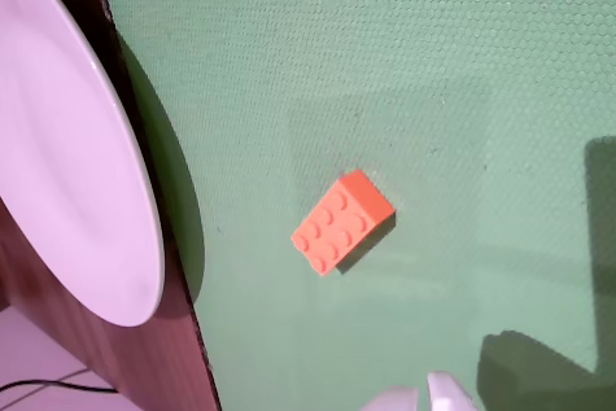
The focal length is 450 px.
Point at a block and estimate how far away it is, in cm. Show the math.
Location: (354, 208)
Edge pixels: (320, 201), (358, 242)
Size in pixels = √((358 − 320)² + (242 − 201)²) = 56 px
True size ≈ 1.7 cm
Depth = focal length × true size ÷ size in pixels = 450 × 1.7 ÷ 56 = 13.7 cm
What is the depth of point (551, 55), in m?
0.093
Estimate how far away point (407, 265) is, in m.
0.138
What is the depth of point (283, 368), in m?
0.207
